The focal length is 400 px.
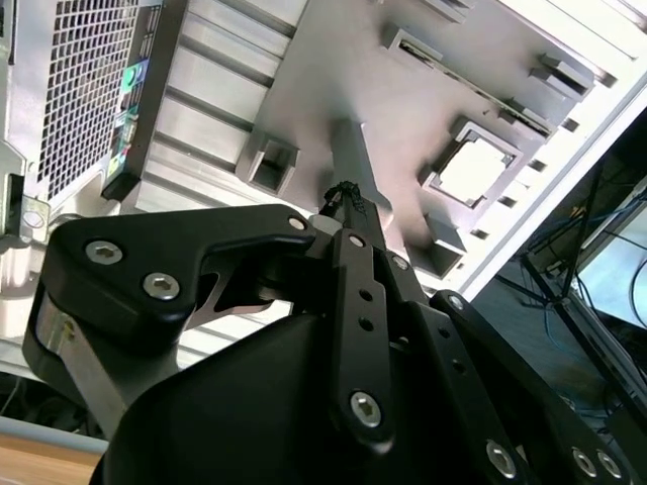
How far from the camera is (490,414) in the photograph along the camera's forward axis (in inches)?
3.04

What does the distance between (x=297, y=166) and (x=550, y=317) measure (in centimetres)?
159.7

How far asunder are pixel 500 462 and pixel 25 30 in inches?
7.61

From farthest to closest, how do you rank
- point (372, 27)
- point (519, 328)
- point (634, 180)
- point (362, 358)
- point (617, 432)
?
point (617, 432) → point (519, 328) → point (634, 180) → point (372, 27) → point (362, 358)

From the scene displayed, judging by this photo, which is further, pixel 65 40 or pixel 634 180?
pixel 634 180

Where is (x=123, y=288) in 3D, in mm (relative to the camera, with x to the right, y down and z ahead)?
(-35, 9, 71)

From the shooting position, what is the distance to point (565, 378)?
1.79 metres

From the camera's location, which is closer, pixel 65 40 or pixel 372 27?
pixel 65 40

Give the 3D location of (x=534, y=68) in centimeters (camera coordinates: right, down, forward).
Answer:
(16.0, -12.9, 29.9)

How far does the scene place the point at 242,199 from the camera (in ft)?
1.20

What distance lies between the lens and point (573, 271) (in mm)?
1110

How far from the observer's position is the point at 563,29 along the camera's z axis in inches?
11.41

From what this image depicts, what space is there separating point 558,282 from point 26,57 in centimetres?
128.7

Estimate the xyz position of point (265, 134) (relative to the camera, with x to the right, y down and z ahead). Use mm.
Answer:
(-46, -85, 325)

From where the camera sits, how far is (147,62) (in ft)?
0.92

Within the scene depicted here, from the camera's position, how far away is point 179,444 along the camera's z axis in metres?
0.06

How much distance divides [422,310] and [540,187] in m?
0.32

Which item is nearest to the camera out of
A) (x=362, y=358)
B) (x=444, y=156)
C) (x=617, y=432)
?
(x=362, y=358)

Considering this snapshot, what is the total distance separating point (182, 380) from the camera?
0.07 m

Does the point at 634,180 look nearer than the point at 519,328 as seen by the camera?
Yes

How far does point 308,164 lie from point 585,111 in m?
0.23

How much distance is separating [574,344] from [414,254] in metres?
1.68

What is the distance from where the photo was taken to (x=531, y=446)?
0.09 metres
